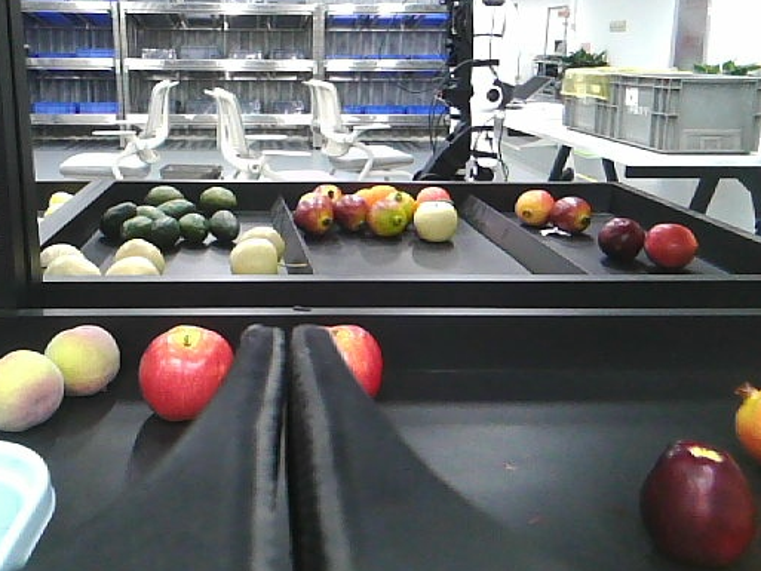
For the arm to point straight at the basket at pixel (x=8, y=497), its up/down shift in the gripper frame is 0.229 m down.
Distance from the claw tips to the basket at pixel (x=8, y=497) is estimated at 0.352 m.
